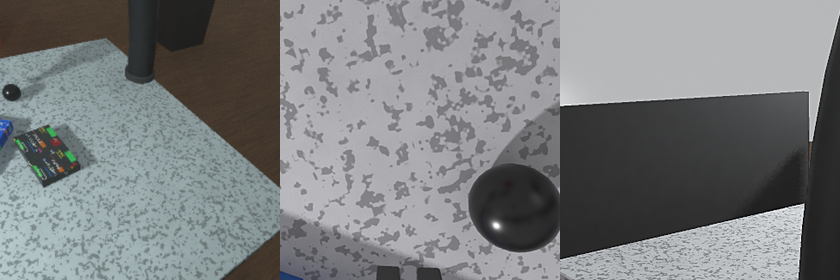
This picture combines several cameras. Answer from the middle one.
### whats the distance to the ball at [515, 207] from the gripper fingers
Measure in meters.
0.054 m

